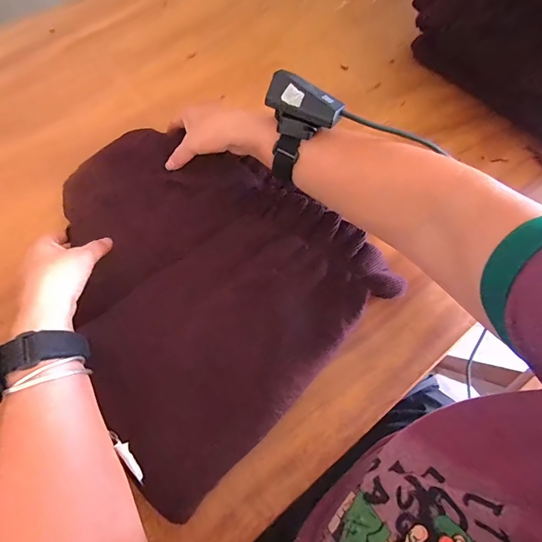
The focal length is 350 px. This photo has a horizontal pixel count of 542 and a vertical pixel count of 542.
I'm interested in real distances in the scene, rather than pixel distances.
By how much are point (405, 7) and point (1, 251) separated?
2.054 feet

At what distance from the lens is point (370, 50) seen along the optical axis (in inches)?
19.12

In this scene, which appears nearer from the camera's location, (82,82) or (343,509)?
(343,509)

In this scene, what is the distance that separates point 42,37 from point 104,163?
0.949ft

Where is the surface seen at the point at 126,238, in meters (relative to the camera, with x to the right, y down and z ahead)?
(-0.165, -0.038, 0.394)

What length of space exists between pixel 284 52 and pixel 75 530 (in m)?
0.58

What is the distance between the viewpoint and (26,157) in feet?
1.49

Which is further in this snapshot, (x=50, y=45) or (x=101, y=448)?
(x=50, y=45)

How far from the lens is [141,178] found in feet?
1.35

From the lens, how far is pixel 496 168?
0.42 m

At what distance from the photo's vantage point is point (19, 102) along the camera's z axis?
48.5cm

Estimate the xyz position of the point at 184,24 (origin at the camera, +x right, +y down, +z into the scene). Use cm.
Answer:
(-13.9, -39.6, 53.8)

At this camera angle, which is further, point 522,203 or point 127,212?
point 127,212

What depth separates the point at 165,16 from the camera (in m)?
0.53

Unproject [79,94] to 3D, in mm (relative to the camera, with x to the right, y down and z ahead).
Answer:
(-275, -254, 485)

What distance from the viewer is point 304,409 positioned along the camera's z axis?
0.34 metres

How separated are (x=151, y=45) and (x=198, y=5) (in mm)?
118

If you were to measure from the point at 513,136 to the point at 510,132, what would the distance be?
0.01 metres

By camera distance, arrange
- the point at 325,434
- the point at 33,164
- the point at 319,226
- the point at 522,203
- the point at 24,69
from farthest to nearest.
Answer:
the point at 24,69
the point at 33,164
the point at 319,226
the point at 325,434
the point at 522,203

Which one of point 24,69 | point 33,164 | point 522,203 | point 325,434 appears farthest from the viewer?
point 24,69

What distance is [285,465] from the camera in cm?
32.3

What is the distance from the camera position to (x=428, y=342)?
357mm

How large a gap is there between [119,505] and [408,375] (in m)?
0.27
